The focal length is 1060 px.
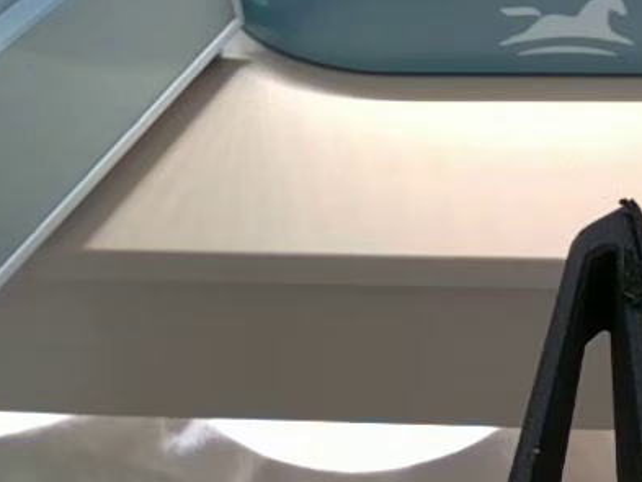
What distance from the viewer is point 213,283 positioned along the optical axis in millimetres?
408

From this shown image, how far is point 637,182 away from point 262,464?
32.7 cm

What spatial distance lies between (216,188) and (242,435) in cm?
25.1

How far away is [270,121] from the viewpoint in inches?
18.13

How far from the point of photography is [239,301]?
413mm

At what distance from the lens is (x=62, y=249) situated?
0.41 m

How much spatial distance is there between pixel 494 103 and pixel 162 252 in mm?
149

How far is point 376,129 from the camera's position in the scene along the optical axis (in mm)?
447

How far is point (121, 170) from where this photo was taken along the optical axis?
44.5 cm

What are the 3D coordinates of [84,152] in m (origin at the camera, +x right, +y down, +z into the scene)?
(-0.080, -0.031, 0.410)

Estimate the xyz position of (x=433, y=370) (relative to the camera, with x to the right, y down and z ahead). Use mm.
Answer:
(45, 50, 416)

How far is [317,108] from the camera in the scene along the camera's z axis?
0.46m

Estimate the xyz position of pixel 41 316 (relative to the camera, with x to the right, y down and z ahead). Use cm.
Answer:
(-10.2, 2.9, 43.8)

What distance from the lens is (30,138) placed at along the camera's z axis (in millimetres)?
383

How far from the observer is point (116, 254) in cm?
40.9
